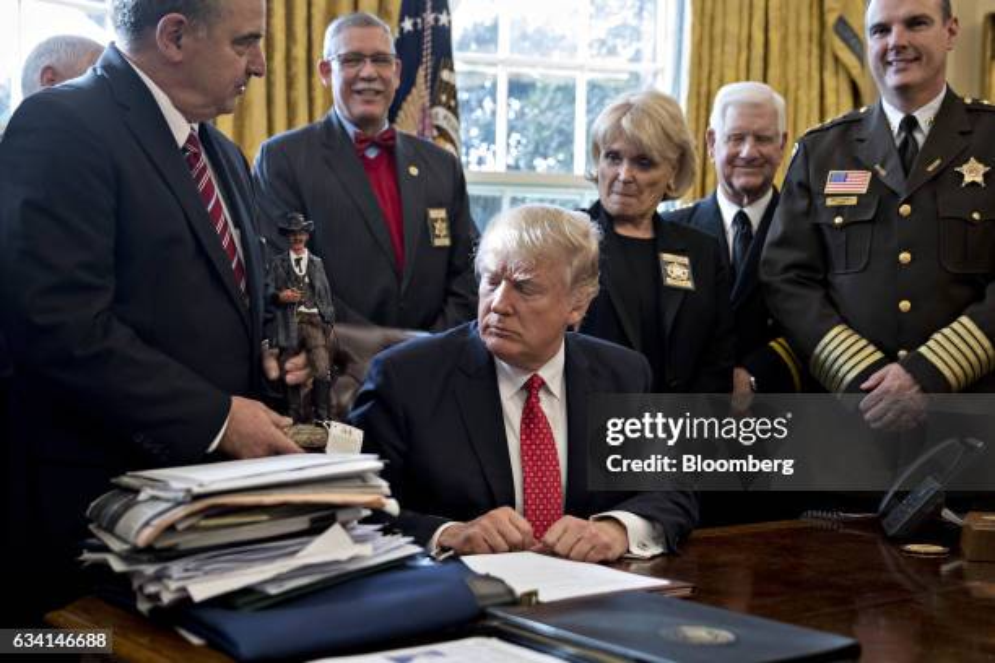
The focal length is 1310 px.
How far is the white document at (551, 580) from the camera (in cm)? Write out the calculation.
Edge pixels: (471, 555), (654, 588)
True span across the view ≈ 29.5 cm
Span in the image = √((654 - 471)² + (588 - 555)²) = 186 px
Depth = focal length · true span / span in the image = 1310 · 29.5 / 186 = 207.8 cm
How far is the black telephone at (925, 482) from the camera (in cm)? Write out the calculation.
Edge pixels: (966, 437), (889, 538)
True span across the view ≈ 26.3 cm
Span in the image = √((966 - 889)² + (538 - 437)²) = 127 px
Depth = focal length · true span / span in the image = 1310 · 26.3 / 127 = 271.3 cm
